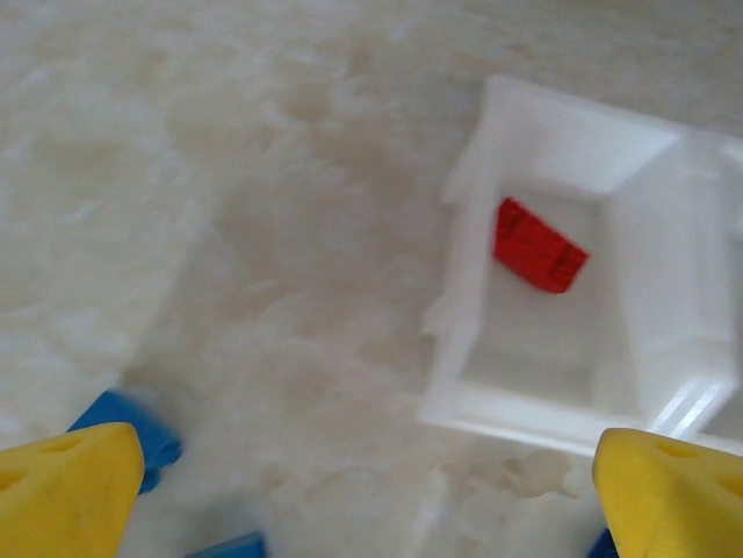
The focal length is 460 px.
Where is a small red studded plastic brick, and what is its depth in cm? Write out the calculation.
Position in the image: (529, 247)
Edge pixels: (515, 273), (548, 226)
Apparent size = √((548 − 515)² + (273 − 226)²) = 57 px
Actual size ≈ 3.4 cm
Depth = focal length × actual size / apparent size = 460 × 3.4 / 57 = 27.4 cm
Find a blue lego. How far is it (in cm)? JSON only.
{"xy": [160, 444], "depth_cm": 20.8}
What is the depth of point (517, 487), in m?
0.25
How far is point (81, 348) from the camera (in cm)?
24.7
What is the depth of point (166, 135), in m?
0.30
